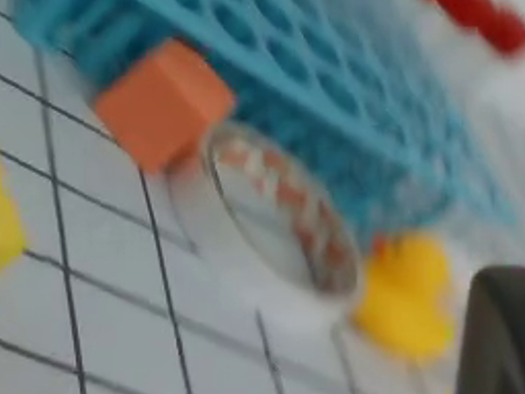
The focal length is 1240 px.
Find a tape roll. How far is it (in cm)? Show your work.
Pixel: (263, 222)
Edge pixels: (192, 156), (351, 305)
Apparent size = √((351 - 192)² + (305 - 156)²) = 218 px
Physical size ≈ 8.4 cm
Distance from the camera = focal length × physical size / apparent size = 1240 × 8.4 / 218 = 47.8 cm
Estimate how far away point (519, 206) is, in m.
0.774
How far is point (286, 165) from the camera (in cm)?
53.6
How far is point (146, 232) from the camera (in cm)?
44.9
